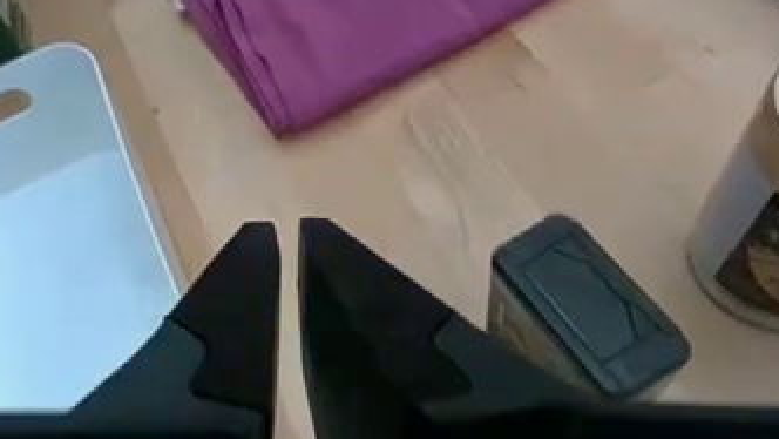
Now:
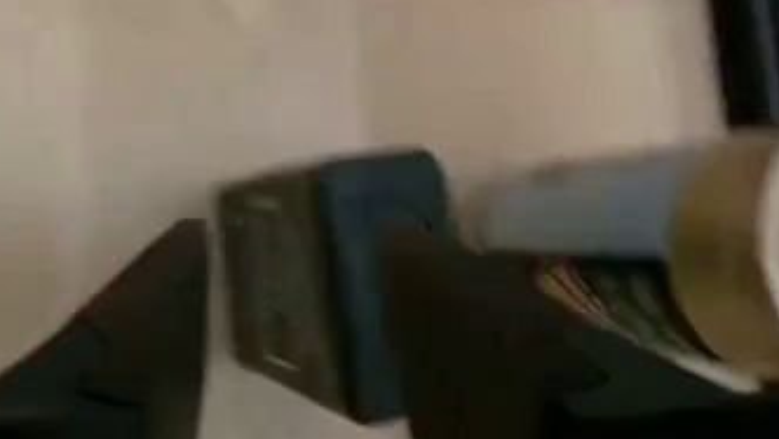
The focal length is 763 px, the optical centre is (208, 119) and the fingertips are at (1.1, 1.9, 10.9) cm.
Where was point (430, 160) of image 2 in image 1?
[560, 218]
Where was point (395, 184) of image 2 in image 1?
[544, 242]
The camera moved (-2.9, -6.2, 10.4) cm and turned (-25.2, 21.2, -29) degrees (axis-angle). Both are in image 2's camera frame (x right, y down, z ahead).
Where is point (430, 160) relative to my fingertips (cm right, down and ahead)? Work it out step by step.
Match in image 1: (560, 218)
Lens distortion: small
With the camera's turn undone = (560, 218) rotated by (25.2, -21.2, 29) degrees = (262, -28)
Shift in y = -28 - 160 = -188 px
Pixels from centre = -28 - 119 = -147 px
Depth = (focal length × move down - pixels from centre × move ahead) / shift = (763 × (-6.2) - (-147) × 10.4) / (-188) = (-4730.6 - (-1528.8)) / (-188) = -3201.8 / (-188) = 17.0 cm
Right of the camera = (x - centre x) × depth / focal length = (430 - 208) × 17.0 / 763 = 4.9 cm
Down from the camera = (y - centre y) × depth / focal length = (160 - 119) × 17.0 / 763 = 0.9 cm
From the fingertips = (right, down, depth) - fingertips = (4.9, 0.9, 17.0) - (1.1, 1.9, 10.9) = (3.8, -1.0, 6.1) cm
Would the fingertips close on that exact spot? no
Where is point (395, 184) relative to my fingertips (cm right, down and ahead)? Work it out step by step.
Match in image 1: (544, 242)
Lens distortion: small
With the camera's turn undone = (544, 242) rotated by (25.2, -21.2, 29) degrees = (238, -16)
Shift in y = -16 - 184 = -200 px
Pixels from centre = -16 - 119 = -135 px
Depth = (focal length × move down - pixels from centre × move ahead) / shift = (763 × (-6.2) - (-135) × 10.4) / (-200) = (-4730.6 - (-1404)) / (-200) = -3326.6 / (-200) = 16.6 cm
Right of the camera = (x - centre x) × depth / focal length = (395 - 208) × 16.6 / 763 = 4.1 cm
Down from the camera = (y - centre y) × depth / focal length = (184 - 119) × 16.6 / 763 = 1.4 cm
From the fingertips = (right, down, depth) - fingertips = (4.1, 1.4, 16.6) - (1.1, 1.9, 10.9) = (3.0, -0.5, 5.7) cm
Would the fingertips close on that exact spot? no
